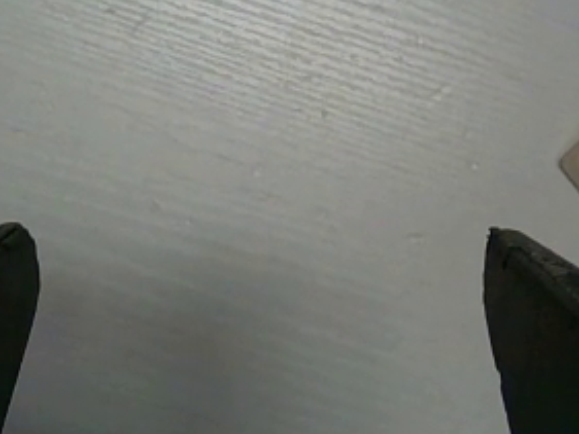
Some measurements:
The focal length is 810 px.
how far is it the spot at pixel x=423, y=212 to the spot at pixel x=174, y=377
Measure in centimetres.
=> 9.0 centimetres
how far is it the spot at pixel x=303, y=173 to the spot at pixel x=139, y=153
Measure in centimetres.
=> 4.9 centimetres
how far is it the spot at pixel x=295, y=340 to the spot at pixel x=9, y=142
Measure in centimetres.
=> 10.1 centimetres
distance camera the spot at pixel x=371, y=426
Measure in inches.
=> 10.0 inches
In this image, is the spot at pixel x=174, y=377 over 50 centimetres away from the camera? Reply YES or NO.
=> NO
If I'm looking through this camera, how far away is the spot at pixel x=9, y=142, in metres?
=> 0.225 metres
